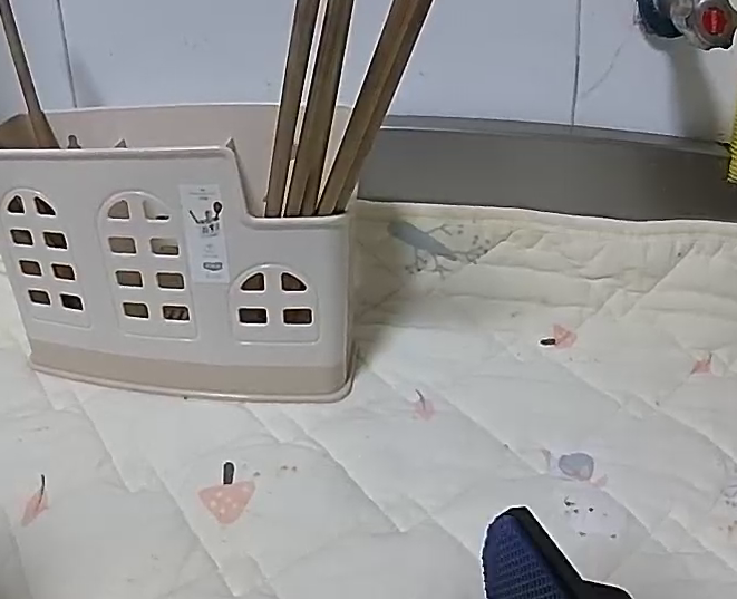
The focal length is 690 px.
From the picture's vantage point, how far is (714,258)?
0.42m

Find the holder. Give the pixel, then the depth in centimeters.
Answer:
(178, 271), 32.1 centimeters

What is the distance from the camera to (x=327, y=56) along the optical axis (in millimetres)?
250

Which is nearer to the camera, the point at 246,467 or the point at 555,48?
the point at 246,467

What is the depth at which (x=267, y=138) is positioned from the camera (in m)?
0.34

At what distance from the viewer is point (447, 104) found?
42.1cm

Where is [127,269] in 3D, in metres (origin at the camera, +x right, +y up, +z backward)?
(-0.117, 0.015, -0.322)

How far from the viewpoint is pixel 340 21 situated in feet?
0.80

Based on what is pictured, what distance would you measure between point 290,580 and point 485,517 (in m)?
0.09

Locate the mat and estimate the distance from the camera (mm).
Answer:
[491, 405], 364 mm

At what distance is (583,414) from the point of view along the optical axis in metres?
0.36

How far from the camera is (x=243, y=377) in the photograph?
0.35 meters

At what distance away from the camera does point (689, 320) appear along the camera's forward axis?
418 millimetres

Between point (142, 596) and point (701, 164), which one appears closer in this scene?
point (142, 596)

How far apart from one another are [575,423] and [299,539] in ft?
0.53

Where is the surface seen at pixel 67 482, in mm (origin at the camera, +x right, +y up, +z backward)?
(-142, -89, -299)

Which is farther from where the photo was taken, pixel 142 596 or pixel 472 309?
pixel 472 309

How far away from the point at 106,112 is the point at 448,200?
212mm

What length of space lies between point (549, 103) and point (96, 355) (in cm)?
31.5
